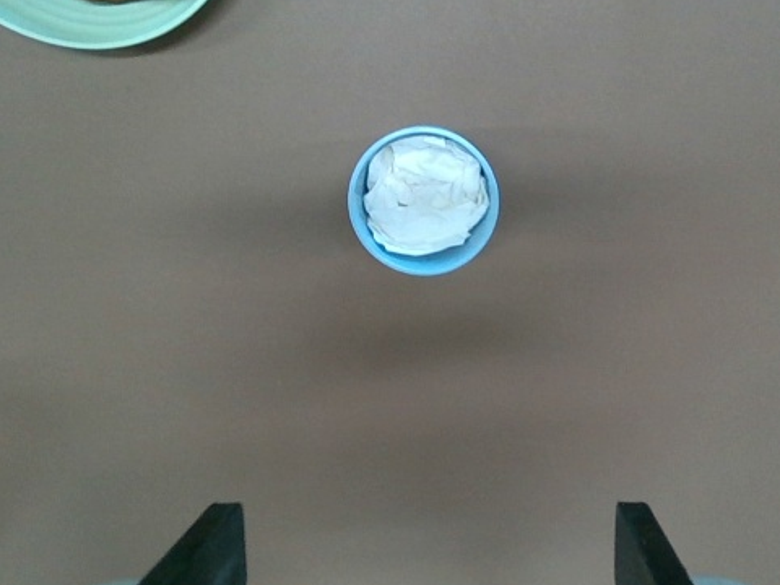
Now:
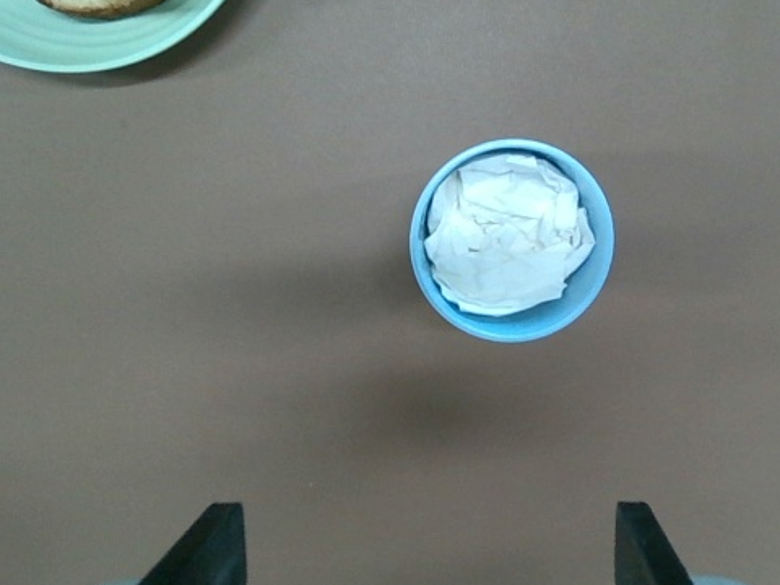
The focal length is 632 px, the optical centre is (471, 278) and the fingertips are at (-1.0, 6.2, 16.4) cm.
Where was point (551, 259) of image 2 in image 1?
[459, 214]
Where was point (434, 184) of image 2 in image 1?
[370, 154]
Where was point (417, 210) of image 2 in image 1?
[355, 174]
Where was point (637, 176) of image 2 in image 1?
[544, 147]
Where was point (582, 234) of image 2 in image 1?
[482, 197]
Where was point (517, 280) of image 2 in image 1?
[433, 229]
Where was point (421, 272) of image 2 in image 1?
[358, 221]
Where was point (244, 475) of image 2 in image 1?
[227, 374]
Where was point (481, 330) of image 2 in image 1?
[401, 266]
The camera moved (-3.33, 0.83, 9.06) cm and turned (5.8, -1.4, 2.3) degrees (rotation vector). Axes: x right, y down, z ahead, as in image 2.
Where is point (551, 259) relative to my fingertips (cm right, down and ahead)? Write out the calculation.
Same point in image 1: (459, 214)
Lens distortion: small
Corrected for the turn = (459, 214) rotated by (-5.8, 1.4, -2.3) degrees = (473, 278)
Disparity in x = 473 − 551 = -78 px
Pixels from centre = 473 − 471 = 2 px
Depth = (focal length × move right − pixels from centre × move ahead) ÷ disparity = (632 × (-3.33) − 2 × 9.06) ÷ (-78) = (-2104.56 − 18.12) ÷ (-78) = -2122.68 ÷ (-78) = 27.2 cm
Right of the camera = (x − centre x) × depth ÷ focal length = (551 − 471) × 27.2 ÷ 632 = 3.4 cm
Down from the camera = (y − centre y) × depth ÷ focal length = (259 − 278) × 27.2 ÷ 632 = -0.8 cm
From the fingertips = (right, down, depth) − fingertips = (3.4, -0.8, 27.2) − (-1.0, 6.2, 16.4) = (4.4, -7.0, 10.8) cm
Between the fingers? no
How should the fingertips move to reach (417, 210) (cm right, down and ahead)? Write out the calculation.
Same point in image 1: (355, 174)
Lens distortion: small
Corrected for the turn = (355, 174) rotated by (-5.8, 1.4, -2.3) degrees = (369, 243)
Disparity in x = 369 − 417 = -48 px
Pixels from centre = 369 − 471 = -102 px
Depth = (focal length × move right − pixels from centre × move ahead) ÷ disparity = (632 × (-3.33) − (-102) × 9.06) ÷ (-48) = (-2104.56 − (-924.12)) ÷ (-48) = -1180.44 ÷ (-48) = 24.6 cm
Right of the camera = (x − centre x) × depth ÷ focal length = (417 − 471) × 24.6 ÷ 632 = -2.1 cm
Down from the camera = (y − centre y) × depth ÷ focal length = (210 − 278) × 24.6 ÷ 632 = -2.6 cm
From the fingertips = (right, down, depth) − fingertips = (-2.1, -2.6, 24.6) − (-1.0, 6.2, 16.4) = (-1.1, -8.8, 8.2) cm
Between the fingers? no
